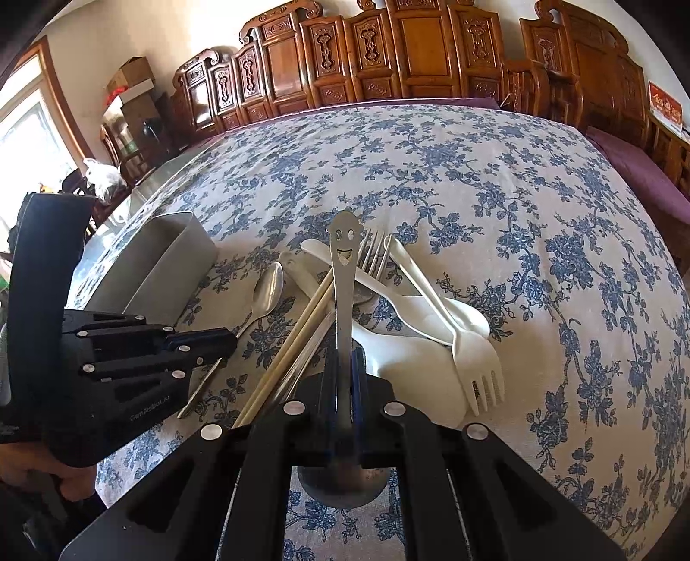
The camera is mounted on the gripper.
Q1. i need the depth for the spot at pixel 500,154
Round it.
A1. It's 28 cm away.

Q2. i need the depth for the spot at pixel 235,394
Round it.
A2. It's 16 cm away.

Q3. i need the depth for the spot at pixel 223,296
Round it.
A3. It's 22 cm away.

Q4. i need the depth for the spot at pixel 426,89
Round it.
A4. It's 87 cm away.

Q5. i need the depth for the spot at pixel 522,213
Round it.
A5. It's 20 cm away.

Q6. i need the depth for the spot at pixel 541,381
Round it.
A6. It's 12 cm away.

